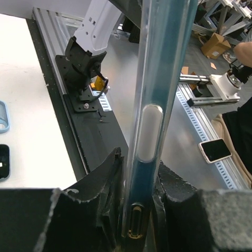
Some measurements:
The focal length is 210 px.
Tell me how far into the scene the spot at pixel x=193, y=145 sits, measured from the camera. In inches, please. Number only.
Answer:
28.0
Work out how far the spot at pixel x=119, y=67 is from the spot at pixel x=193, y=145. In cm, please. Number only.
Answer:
37.0
